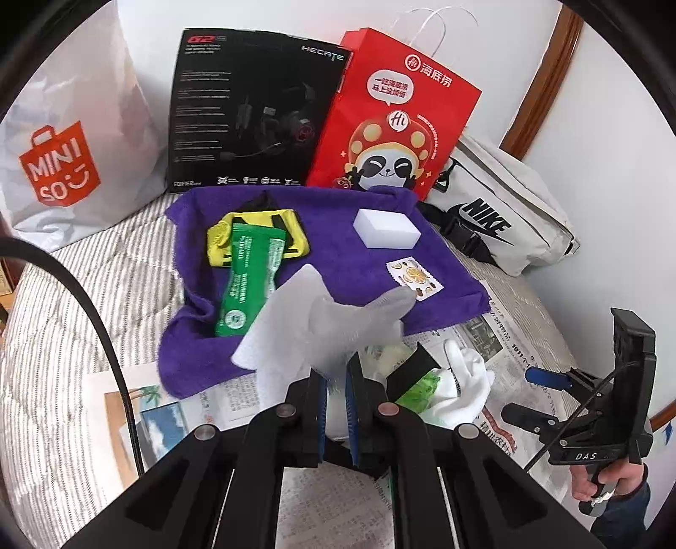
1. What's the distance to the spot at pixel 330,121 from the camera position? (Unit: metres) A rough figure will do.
0.30 metres
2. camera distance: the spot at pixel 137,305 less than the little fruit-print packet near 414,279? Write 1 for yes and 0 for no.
1
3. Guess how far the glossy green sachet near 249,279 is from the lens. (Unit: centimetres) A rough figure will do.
22 centimetres
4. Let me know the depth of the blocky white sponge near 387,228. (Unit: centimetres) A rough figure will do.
32 centimetres
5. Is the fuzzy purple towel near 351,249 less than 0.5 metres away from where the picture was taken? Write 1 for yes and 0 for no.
1
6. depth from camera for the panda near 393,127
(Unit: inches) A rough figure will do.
13 inches
